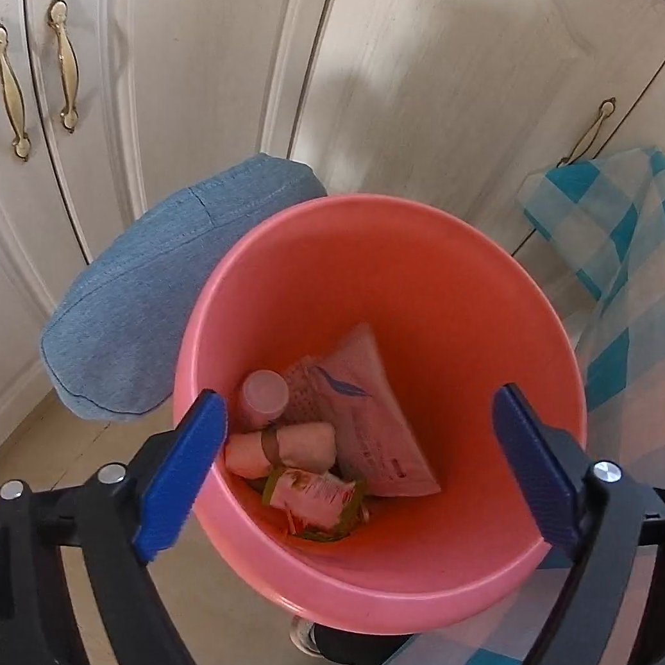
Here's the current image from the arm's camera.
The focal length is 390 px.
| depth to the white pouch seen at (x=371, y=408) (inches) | 12.0 |
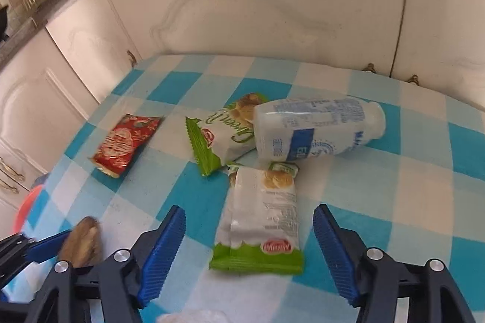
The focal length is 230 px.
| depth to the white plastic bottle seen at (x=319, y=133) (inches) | 5.4 |
